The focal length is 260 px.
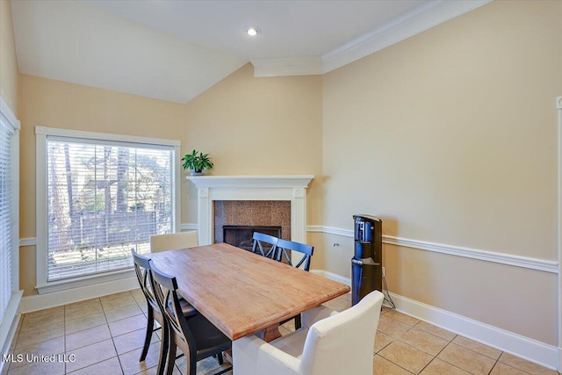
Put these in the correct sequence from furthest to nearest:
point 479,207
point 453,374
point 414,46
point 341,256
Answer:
point 341,256, point 414,46, point 479,207, point 453,374

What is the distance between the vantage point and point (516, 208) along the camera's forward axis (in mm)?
2166

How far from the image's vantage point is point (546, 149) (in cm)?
202

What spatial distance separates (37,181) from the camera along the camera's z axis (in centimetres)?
300

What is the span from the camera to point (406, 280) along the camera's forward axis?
288cm

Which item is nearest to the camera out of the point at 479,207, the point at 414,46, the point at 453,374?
the point at 453,374

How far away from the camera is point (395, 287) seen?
9.74 ft

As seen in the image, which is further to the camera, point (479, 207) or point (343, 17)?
point (343, 17)

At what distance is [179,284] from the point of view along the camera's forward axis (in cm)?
175

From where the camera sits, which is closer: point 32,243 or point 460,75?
point 460,75

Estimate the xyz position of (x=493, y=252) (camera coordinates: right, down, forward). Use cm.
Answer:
(183, 56, 228)

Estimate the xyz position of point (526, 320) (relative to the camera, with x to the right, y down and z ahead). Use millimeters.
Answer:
(1974, 1066, 2127)

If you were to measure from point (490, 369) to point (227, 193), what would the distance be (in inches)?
129

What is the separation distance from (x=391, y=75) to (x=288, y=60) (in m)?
1.45

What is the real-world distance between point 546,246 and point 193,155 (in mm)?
3911

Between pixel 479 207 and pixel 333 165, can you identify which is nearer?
pixel 479 207

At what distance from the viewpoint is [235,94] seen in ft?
13.0

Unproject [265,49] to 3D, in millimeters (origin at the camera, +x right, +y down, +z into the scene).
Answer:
(-202, -1815, 3482)

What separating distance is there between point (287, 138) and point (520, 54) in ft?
8.25

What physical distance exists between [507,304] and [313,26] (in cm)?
327

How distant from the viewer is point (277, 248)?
2627 millimetres

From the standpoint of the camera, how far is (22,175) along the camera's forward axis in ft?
9.57

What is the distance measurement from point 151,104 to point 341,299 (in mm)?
3698
